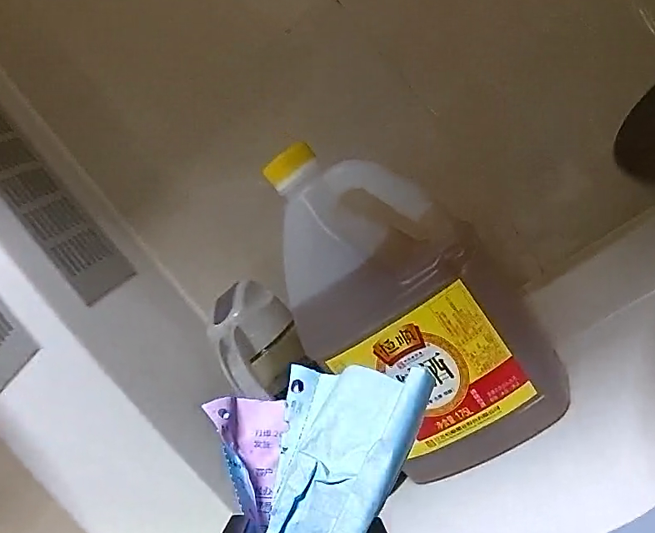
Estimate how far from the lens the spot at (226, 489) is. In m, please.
0.464 meters.
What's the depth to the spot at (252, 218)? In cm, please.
53.4 centimeters.
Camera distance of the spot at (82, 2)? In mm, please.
505 millimeters.
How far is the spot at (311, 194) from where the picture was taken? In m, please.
0.419 meters.
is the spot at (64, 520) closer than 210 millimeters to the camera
No.
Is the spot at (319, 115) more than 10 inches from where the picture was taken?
Yes.
